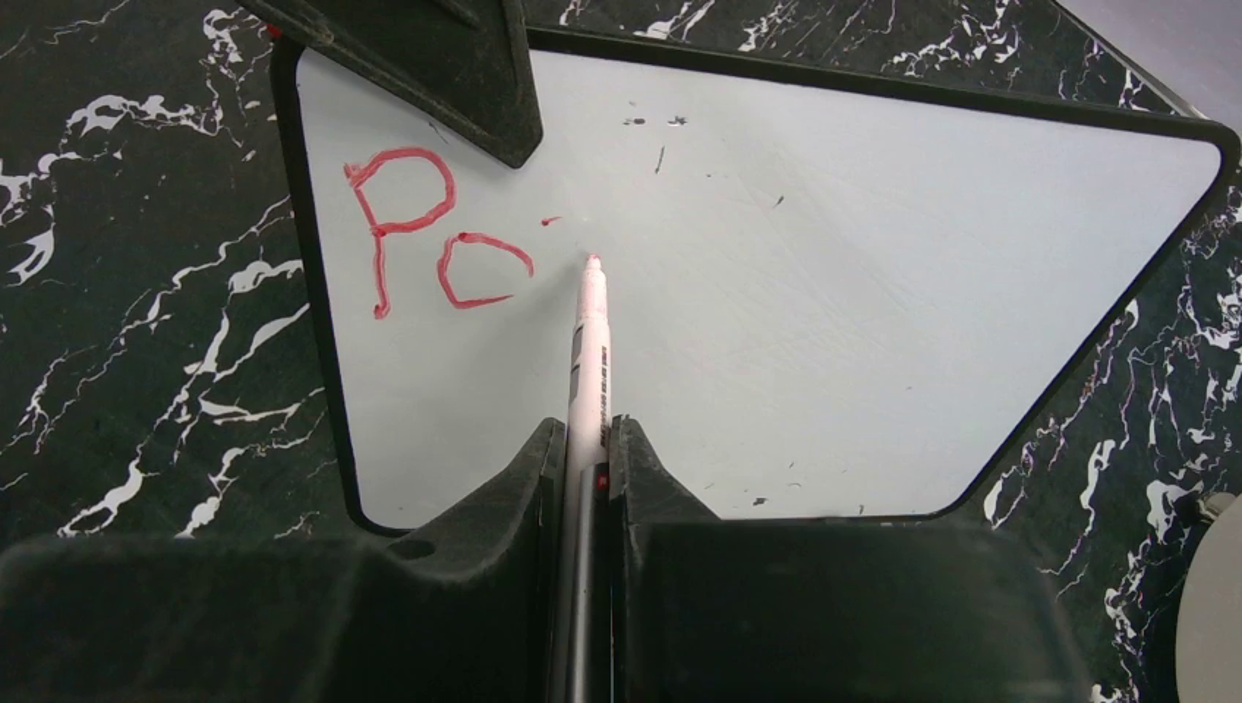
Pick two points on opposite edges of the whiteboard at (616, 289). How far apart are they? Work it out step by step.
Actual span ≈ 28.9 cm
Edge pixels: (327, 289), (1124, 289)
Apparent span = 1124 - 327 = 797 px
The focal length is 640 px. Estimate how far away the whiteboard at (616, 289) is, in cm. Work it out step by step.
Distance = focal length × actual span / apparent span = 640 × 28.9 / 797 = 23.2 cm
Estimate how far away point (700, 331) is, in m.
0.23
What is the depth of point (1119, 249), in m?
0.23
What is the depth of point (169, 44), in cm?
31.7
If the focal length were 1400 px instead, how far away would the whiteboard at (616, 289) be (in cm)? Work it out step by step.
Distance = focal length × actual span / apparent span = 1400 × 28.9 / 797 = 50.8 cm
